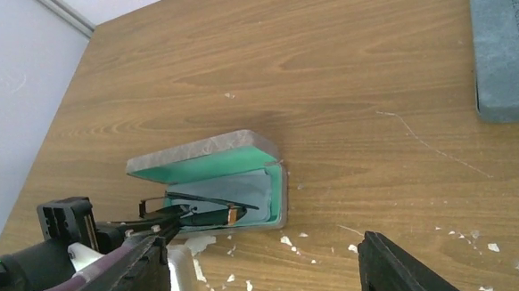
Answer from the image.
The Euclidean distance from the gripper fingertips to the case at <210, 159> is 25.3 cm.
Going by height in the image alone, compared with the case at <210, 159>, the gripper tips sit lower.
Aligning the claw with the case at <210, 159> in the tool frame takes 5.2 cm to the left and 10.2 cm down.
